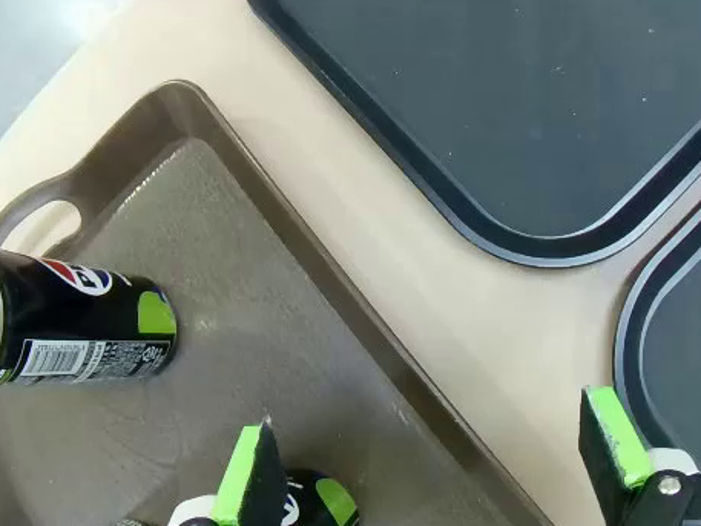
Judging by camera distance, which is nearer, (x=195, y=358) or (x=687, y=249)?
(x=687, y=249)

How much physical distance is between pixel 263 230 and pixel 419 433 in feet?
0.392

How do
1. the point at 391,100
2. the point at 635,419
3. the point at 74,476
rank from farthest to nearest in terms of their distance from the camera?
the point at 74,476 → the point at 391,100 → the point at 635,419

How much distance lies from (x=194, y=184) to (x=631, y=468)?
0.244 metres

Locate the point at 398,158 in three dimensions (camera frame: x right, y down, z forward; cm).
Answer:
(2.1, -4.7, 24.9)

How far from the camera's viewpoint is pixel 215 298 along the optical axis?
0.269 metres

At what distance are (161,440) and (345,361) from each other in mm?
110

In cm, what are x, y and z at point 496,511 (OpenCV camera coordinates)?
(6.3, 11.1, 22.5)

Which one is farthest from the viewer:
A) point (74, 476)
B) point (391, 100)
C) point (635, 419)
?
point (74, 476)

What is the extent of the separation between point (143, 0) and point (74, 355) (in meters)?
0.231

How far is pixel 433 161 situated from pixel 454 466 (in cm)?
13.7

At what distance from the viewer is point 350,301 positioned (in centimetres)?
24.9

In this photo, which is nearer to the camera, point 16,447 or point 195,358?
point 195,358

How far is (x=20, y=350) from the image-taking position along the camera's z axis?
168mm

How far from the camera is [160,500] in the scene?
10.50 inches

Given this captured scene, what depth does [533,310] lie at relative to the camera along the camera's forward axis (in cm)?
23.2

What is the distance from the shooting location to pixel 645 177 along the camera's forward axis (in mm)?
223

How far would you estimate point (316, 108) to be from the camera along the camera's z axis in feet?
0.878

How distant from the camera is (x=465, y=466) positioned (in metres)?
0.230

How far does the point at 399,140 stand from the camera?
0.832 feet

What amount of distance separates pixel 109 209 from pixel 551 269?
0.759ft

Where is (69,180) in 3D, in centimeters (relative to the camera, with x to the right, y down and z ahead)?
(-15.4, -4.4, 27.7)

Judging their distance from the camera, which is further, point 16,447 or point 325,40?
point 16,447
